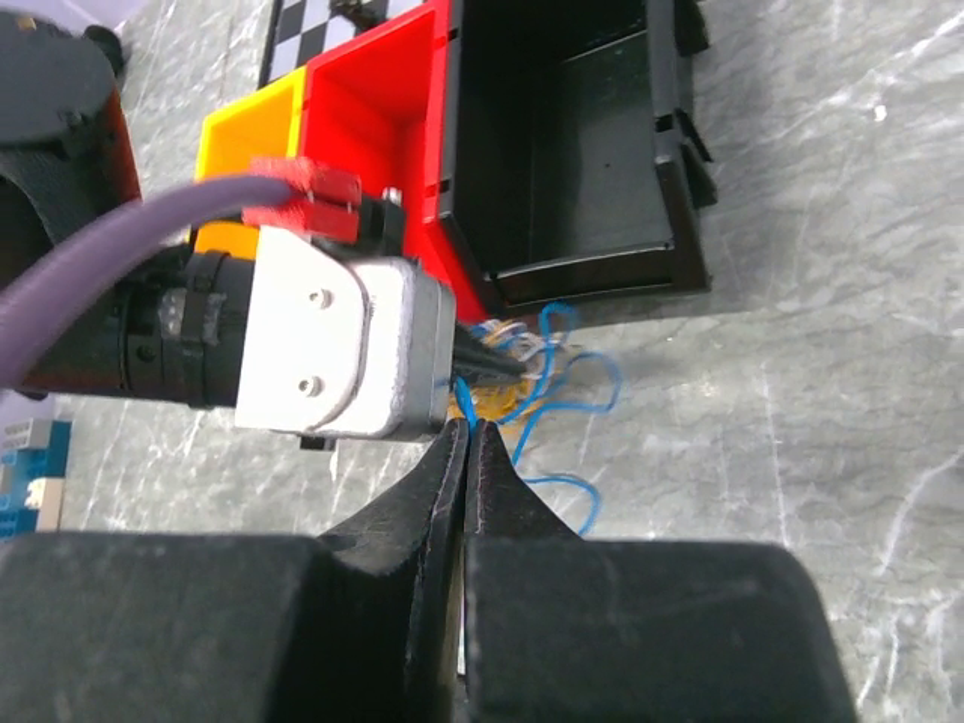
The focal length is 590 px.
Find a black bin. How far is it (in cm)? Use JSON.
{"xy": [577, 181], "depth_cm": 34.7}
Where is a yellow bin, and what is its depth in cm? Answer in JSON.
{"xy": [259, 124], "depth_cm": 44.2}
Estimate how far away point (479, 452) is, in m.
0.116
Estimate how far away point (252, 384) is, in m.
0.136
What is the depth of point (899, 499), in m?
0.237
